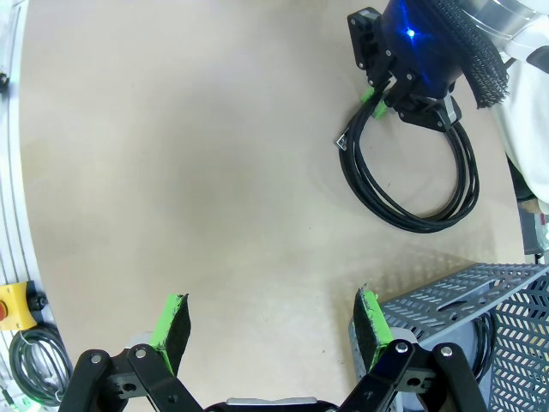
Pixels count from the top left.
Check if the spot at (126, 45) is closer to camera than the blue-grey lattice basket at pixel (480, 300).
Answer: no
